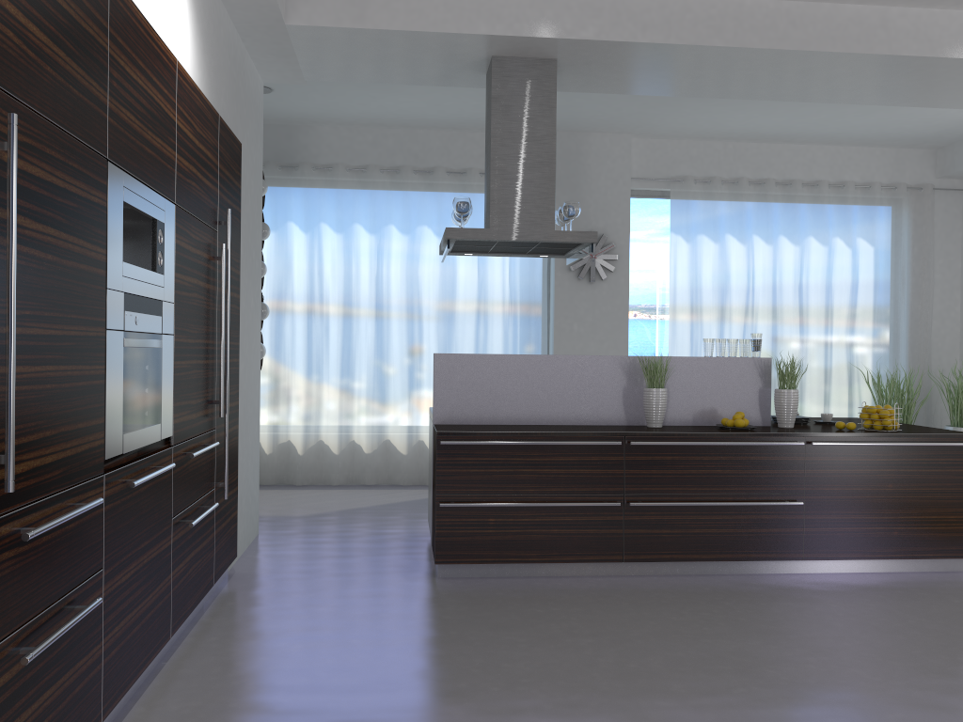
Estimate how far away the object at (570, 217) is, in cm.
557.2
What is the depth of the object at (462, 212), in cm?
546.1
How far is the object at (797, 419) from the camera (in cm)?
569.4
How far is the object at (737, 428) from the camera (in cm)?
519.7
